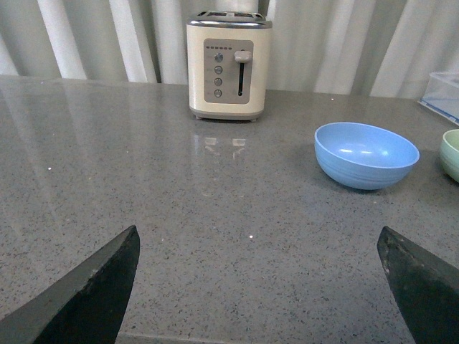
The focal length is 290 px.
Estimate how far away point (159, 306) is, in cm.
23.8
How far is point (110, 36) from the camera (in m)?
0.752
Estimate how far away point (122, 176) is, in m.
0.402
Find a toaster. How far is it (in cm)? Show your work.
Location: (228, 42)
Edges: (188, 64), (267, 67)
Apparent size = sqrt((267 - 188)^2 + (67 - 64)^2) = 79 px
Actual size ≈ 14.8 cm
Distance = focal length * actual size / apparent size = 290 * 14.8 / 79 = 54.3 cm
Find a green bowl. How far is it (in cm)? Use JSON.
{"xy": [453, 161], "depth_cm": 40.0}
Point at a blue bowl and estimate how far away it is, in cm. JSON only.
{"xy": [366, 157], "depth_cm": 44.7}
